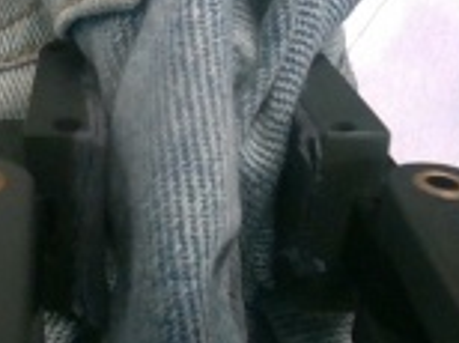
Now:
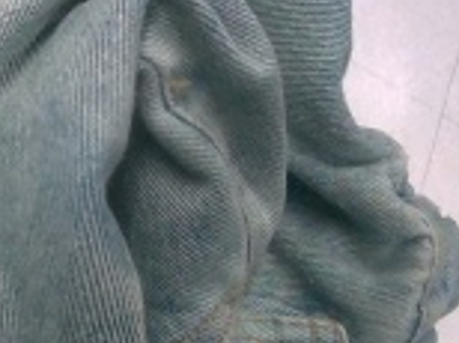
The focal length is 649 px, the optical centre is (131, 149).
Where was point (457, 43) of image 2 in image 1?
out of view
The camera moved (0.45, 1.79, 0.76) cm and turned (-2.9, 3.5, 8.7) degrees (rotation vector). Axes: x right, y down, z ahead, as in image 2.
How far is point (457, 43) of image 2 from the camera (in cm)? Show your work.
In image 1: out of view, so can't triangulate
Depth by eye ≈ 29.0 cm
